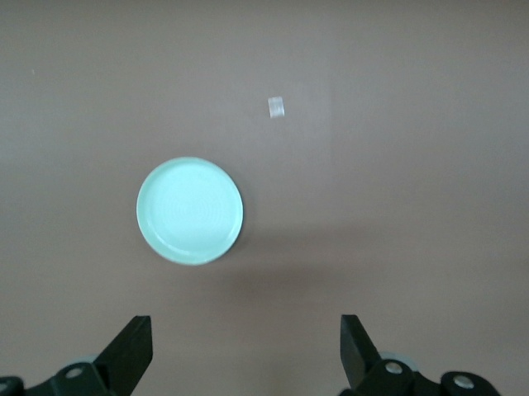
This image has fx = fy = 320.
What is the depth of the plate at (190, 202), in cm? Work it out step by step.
True size: about 18.9 cm
Opposite edges: (189, 157), (189, 264)
Apparent size = 264 - 157 = 107 px
Depth = focal length * true size / apparent size = 320 * 18.9 / 107 = 56.5 cm
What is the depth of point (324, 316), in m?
0.594
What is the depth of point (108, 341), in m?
0.616
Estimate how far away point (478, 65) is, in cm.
51.7
